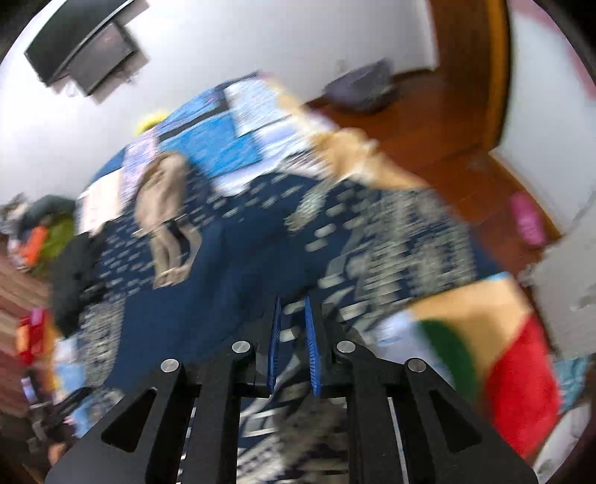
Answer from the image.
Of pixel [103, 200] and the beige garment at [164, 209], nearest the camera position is the beige garment at [164, 209].
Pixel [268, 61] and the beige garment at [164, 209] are 126.1 cm apart.
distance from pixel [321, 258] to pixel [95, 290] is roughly 37.7 cm
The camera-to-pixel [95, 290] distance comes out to 28.0 cm.
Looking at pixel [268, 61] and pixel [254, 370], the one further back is pixel [268, 61].
